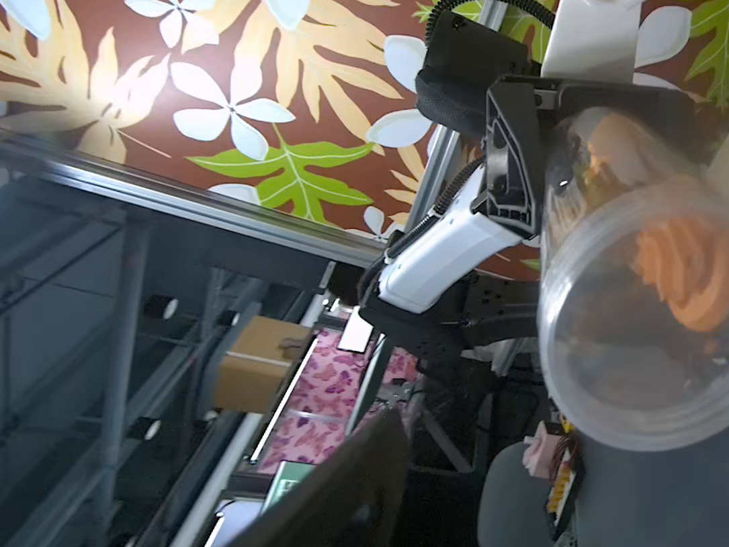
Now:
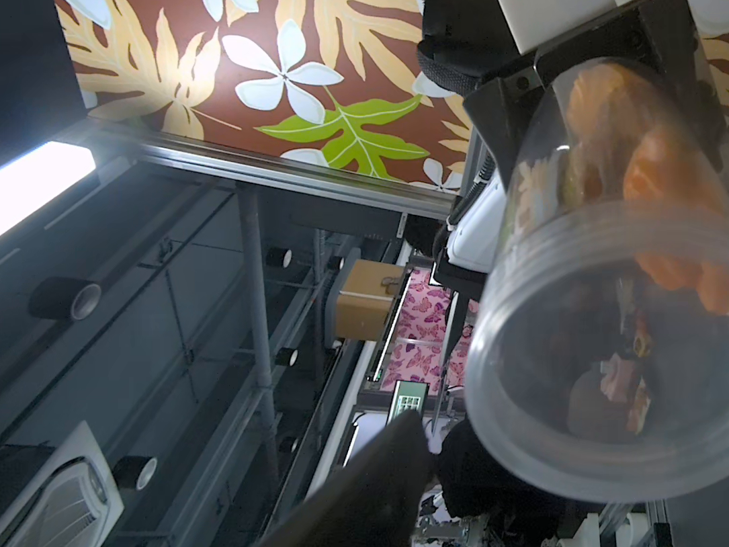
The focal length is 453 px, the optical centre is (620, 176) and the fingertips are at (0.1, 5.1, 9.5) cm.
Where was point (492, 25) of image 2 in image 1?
[488, 68]
